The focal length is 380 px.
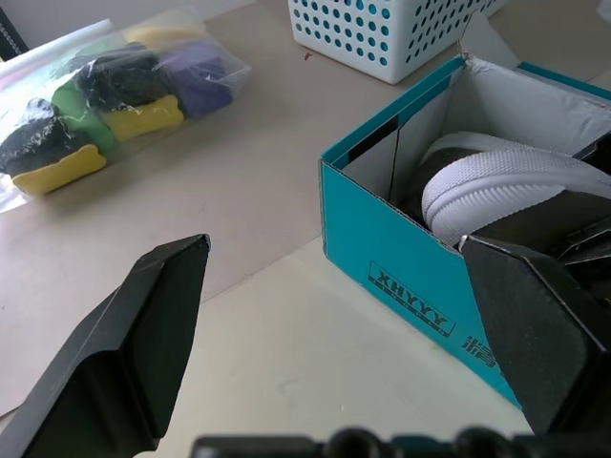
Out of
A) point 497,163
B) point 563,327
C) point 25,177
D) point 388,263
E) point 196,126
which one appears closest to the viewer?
point 563,327

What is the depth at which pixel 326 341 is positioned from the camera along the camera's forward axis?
0.218 m

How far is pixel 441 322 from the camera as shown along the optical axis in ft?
0.641

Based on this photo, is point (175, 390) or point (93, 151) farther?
point (93, 151)

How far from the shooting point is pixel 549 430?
67mm

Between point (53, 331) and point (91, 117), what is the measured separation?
0.587ft

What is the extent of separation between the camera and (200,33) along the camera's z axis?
36.5 cm

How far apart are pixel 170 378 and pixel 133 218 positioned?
0.237m

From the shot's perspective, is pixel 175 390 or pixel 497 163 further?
pixel 497 163

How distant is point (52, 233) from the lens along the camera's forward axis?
0.928 feet

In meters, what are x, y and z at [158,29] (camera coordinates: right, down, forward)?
(-0.141, -0.193, 0.355)

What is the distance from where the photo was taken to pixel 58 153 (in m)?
0.300

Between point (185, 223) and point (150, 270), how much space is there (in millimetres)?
209

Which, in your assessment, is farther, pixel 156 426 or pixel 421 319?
pixel 421 319

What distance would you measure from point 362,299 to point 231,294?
8.2cm

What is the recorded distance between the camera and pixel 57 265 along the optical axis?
26.1 cm

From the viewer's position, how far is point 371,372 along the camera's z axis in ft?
0.676

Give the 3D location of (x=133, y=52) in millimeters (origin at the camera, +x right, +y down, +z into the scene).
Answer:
(-144, -149, 311)

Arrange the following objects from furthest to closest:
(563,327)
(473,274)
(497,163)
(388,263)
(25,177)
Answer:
1. (25,177)
2. (388,263)
3. (497,163)
4. (473,274)
5. (563,327)

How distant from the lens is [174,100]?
34.2cm

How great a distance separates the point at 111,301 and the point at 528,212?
0.163 m

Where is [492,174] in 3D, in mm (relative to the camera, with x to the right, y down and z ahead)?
(81, -25, 163)

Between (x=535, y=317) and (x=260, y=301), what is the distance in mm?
180
